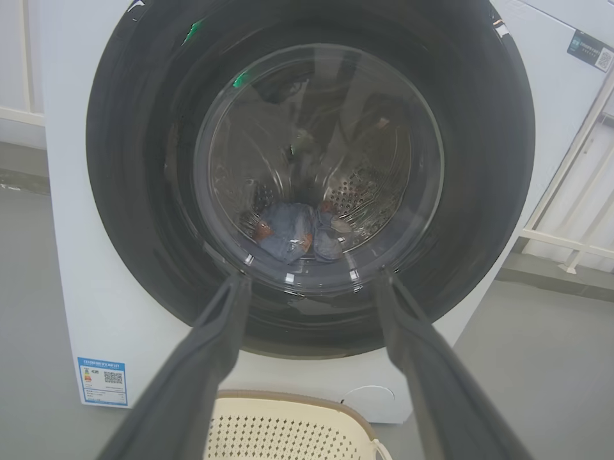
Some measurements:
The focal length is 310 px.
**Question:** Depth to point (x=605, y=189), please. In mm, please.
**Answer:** 1366mm

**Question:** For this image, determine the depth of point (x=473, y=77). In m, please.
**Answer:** 0.304m

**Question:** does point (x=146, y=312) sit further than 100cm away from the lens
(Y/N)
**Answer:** N

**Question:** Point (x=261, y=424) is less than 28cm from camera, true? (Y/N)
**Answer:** N

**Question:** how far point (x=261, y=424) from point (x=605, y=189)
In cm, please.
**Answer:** 181.1cm

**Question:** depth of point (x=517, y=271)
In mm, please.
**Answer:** 1410mm

